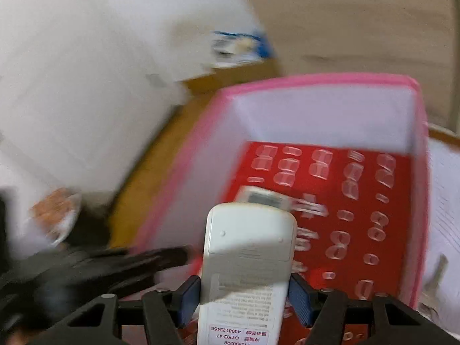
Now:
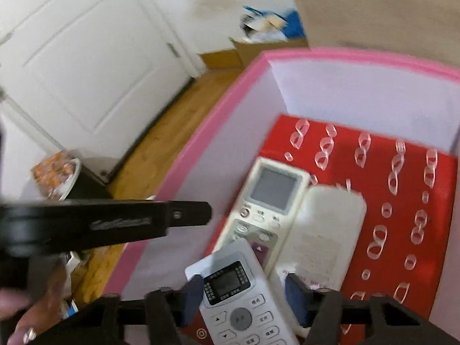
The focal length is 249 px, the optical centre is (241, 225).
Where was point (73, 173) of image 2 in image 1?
[74, 207]
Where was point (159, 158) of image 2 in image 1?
[153, 187]
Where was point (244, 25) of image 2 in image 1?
[220, 50]
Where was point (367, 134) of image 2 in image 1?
[326, 149]
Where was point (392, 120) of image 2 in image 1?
[347, 132]
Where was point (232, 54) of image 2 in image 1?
[212, 79]
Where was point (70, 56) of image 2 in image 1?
[57, 95]
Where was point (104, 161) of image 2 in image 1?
[101, 194]
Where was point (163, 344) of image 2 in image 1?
on the gripper
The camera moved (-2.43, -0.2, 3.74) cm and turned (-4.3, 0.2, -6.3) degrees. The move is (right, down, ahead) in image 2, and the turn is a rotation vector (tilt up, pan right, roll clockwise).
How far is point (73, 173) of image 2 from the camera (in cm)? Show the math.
Same point in image 1: (74, 207)
Lens distortion: too large to triangulate
Estimated depth: about 84.9 cm
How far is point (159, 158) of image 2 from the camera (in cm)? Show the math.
Same point in image 1: (153, 187)
Lens distortion: too large to triangulate
Estimated depth: about 101.0 cm
